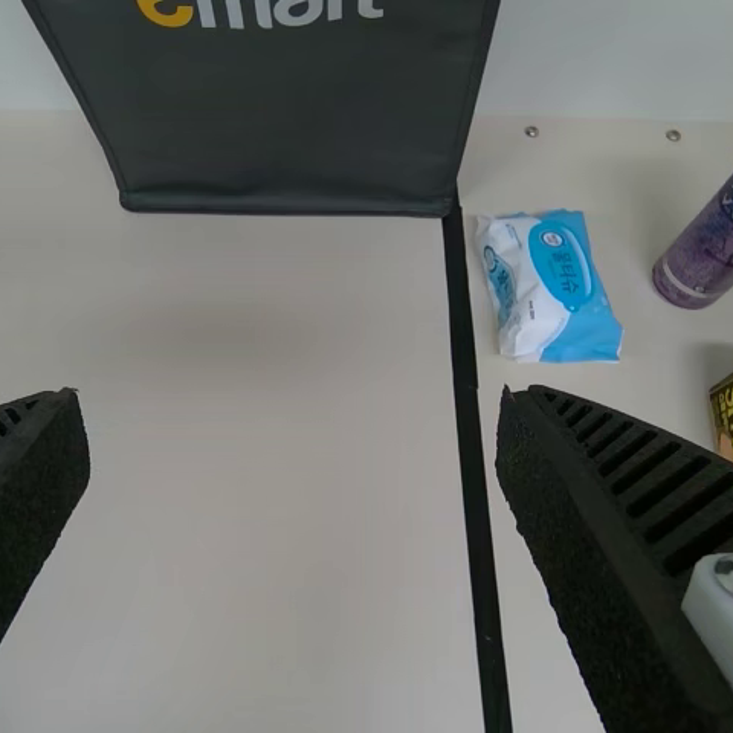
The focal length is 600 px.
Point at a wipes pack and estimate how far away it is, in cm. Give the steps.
Pixel: (550, 298)
Endpoints: (536, 218), (565, 361)
Size in pixels = √((565 - 536)² + (361 - 218)²) = 146 px
True size ≈ 11.6 cm
Depth = focal length · true size / size in pixels = 600 · 11.6 / 146 = 47.7 cm
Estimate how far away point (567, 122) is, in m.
0.591
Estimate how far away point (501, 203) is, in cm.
54.7
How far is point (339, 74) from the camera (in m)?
0.410
